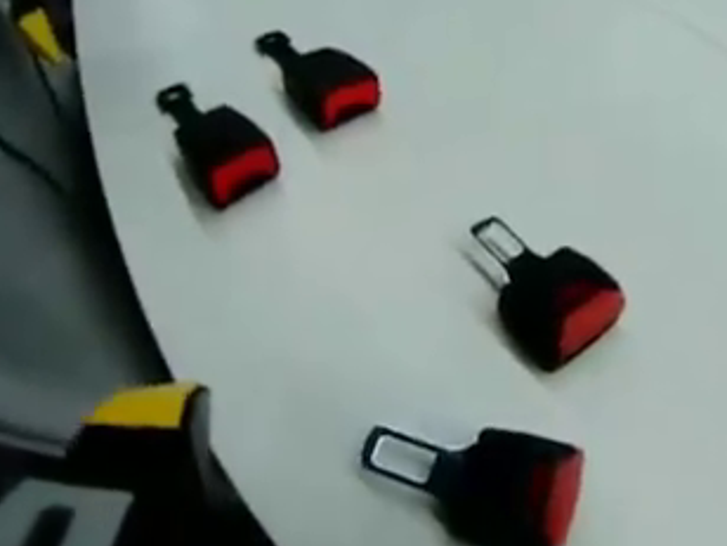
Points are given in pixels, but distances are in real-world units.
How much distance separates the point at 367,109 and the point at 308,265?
131mm

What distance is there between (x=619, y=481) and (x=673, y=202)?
7.53 inches

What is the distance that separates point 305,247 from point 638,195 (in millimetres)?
212

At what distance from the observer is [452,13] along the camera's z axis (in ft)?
1.423

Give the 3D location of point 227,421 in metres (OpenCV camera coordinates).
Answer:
(-0.066, 0.071, 0.224)

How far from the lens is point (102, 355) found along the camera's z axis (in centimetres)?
22.9

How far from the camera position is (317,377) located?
23.5cm

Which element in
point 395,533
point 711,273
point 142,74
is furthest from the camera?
point 142,74

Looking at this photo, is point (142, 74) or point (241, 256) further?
point (142, 74)

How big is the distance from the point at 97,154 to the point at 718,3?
2.439 ft

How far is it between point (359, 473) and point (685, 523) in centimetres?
14.8

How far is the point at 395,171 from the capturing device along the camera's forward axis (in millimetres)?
310

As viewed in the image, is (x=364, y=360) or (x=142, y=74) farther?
(x=142, y=74)

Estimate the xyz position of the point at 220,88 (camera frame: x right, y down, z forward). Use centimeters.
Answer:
(-12.1, -14.2, 37.5)

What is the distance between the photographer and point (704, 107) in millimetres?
337

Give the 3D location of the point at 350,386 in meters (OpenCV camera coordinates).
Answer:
(-0.007, 0.053, 0.231)

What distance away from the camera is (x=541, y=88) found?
1.163ft

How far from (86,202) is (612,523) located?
0.373 m

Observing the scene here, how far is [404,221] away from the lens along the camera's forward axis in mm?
286

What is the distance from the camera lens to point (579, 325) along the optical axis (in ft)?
0.696

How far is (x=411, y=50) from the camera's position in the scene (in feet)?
1.290

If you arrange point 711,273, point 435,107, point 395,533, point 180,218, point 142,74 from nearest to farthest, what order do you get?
point 395,533 < point 711,273 < point 180,218 < point 435,107 < point 142,74

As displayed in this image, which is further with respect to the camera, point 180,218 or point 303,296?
point 180,218
